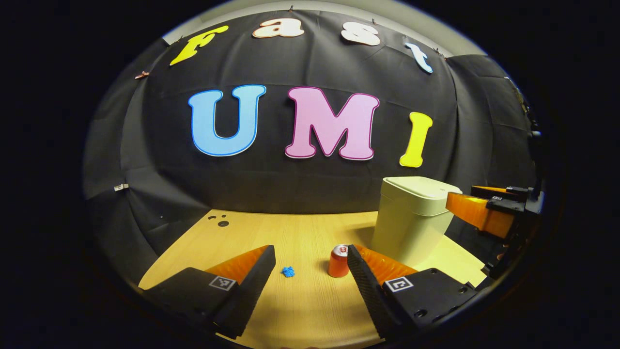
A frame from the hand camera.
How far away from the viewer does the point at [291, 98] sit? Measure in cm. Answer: Close to 51.3 cm.
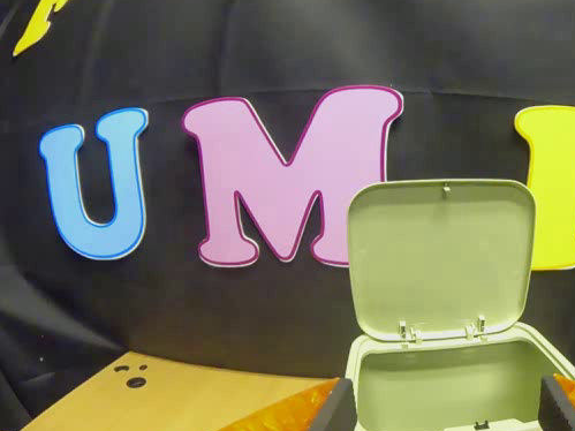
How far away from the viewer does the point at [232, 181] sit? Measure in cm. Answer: Close to 58.1 cm.
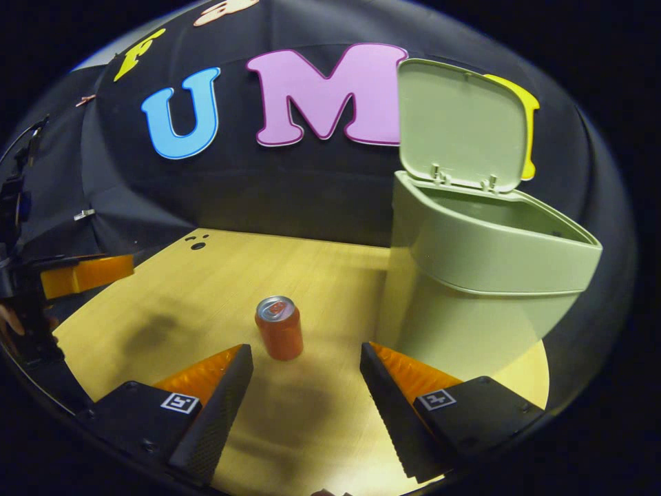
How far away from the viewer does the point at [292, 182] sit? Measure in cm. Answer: Close to 53.0 cm.
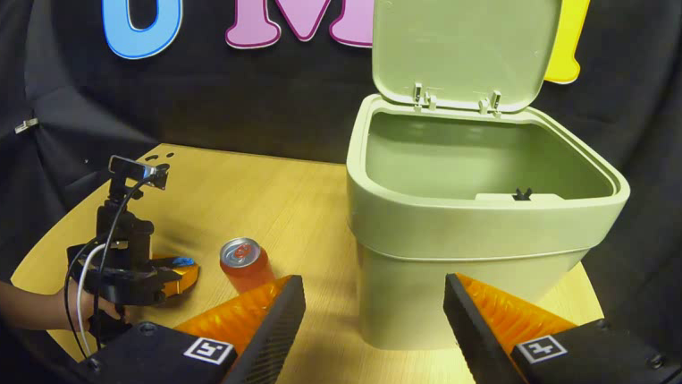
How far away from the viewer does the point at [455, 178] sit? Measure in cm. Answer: Close to 35.1 cm.
